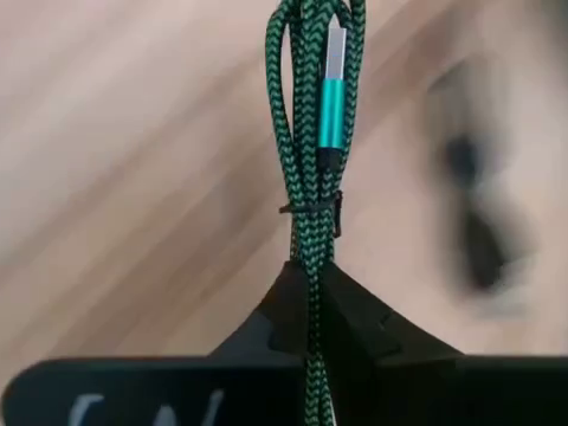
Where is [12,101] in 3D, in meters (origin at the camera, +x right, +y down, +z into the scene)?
(-0.080, -0.033, 0.111)

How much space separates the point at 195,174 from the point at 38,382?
0.325 ft

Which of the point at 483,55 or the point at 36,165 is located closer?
the point at 36,165

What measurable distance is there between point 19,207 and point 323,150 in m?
0.09

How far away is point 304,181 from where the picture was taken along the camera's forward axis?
9.8 centimetres

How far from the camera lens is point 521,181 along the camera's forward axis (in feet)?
0.59

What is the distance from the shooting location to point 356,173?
0.493 feet

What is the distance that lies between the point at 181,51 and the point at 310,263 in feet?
0.28

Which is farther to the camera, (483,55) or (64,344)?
(483,55)

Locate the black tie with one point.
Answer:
(339, 214)

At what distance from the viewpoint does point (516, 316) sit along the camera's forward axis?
0.580 ft

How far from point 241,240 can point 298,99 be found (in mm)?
56

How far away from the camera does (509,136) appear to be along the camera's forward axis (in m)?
0.18

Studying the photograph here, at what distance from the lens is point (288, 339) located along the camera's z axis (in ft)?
0.21

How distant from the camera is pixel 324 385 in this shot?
9.7 centimetres

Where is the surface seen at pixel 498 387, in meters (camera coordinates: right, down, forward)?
(0.020, 0.016, 0.035)

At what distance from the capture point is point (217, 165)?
0.431ft

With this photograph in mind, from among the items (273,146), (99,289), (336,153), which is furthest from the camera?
(273,146)
